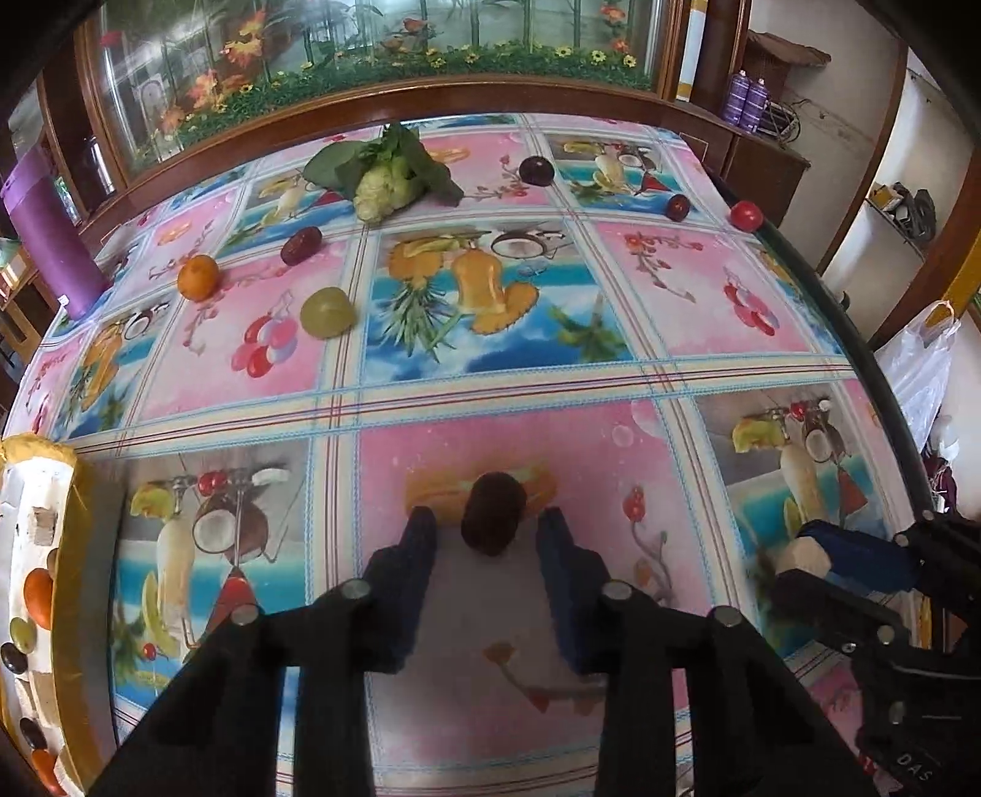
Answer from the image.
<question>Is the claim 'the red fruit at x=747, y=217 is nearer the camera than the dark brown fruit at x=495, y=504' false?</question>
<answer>yes</answer>
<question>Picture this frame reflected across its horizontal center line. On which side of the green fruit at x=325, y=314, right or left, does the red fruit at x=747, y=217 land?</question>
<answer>right</answer>
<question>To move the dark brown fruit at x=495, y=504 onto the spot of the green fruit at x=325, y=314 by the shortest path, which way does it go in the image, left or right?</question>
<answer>left</answer>
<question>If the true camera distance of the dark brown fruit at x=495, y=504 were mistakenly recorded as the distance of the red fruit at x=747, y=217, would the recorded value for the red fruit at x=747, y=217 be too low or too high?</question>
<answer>too low</answer>
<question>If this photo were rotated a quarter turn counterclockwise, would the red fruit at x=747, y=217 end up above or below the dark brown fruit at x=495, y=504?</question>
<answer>above</answer>
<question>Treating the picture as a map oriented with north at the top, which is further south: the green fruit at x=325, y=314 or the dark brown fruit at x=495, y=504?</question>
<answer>the dark brown fruit</answer>
